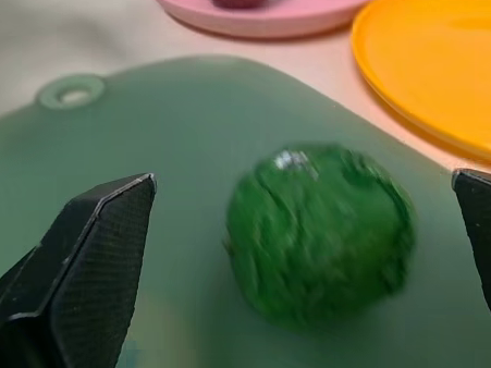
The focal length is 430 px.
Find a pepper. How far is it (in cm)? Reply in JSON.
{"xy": [320, 229], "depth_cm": 11.5}
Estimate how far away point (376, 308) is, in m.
0.140
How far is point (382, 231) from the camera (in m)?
0.118
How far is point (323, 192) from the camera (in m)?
0.120
